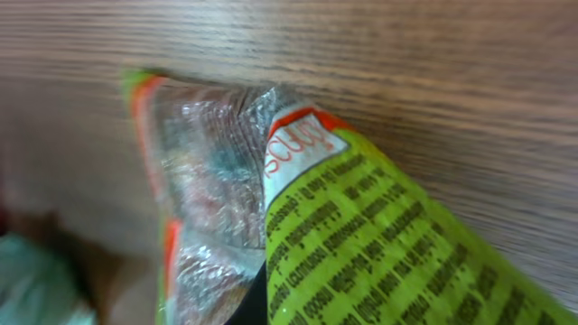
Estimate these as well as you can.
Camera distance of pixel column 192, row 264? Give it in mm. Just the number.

153

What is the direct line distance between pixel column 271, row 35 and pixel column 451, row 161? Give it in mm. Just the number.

76

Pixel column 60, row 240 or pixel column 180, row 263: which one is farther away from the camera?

pixel column 60, row 240

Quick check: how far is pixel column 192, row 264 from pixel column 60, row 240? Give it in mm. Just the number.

118

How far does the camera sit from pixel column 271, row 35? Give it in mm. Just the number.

108

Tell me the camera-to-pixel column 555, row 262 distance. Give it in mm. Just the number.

91

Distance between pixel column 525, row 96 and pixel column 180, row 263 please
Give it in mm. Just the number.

163

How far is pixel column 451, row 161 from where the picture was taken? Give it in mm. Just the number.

95

